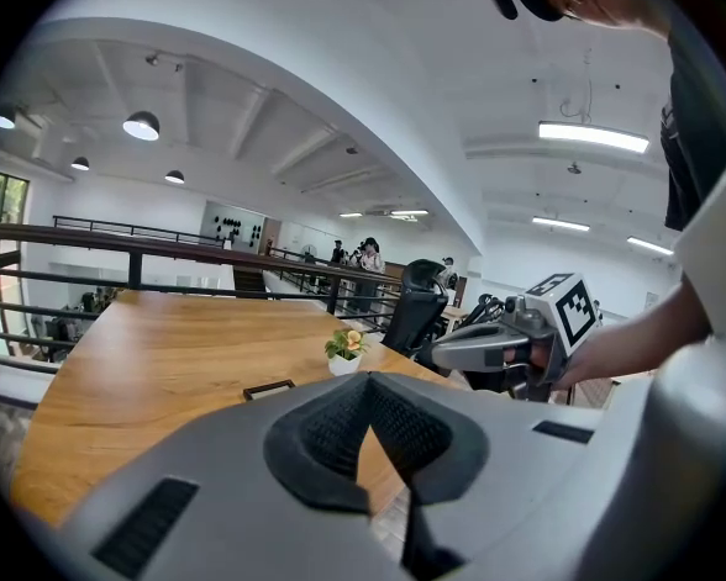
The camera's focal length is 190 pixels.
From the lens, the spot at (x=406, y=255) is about 561 cm away.
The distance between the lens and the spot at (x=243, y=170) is 427 cm.
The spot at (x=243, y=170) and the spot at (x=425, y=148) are 521 cm apart.
